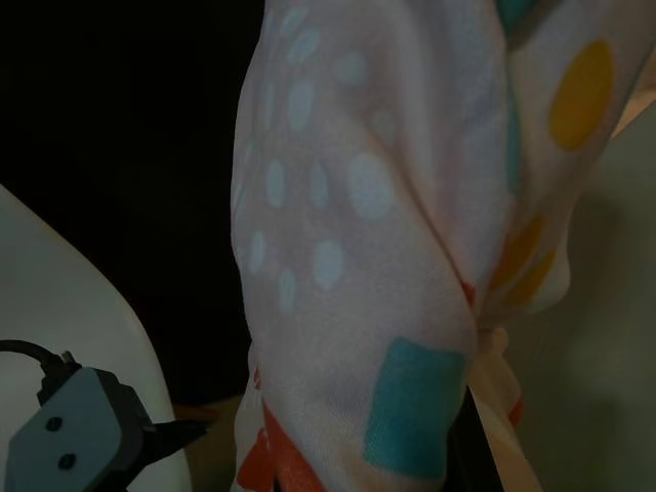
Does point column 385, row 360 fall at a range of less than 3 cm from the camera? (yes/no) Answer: no
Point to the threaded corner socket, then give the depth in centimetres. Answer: not in this picture
